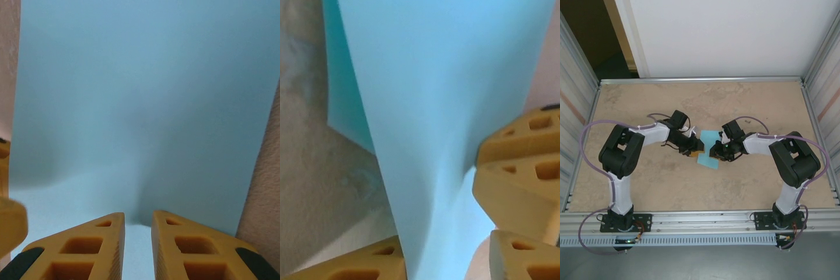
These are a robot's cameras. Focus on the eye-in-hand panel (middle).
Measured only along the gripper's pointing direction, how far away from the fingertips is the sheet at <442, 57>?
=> about 25mm
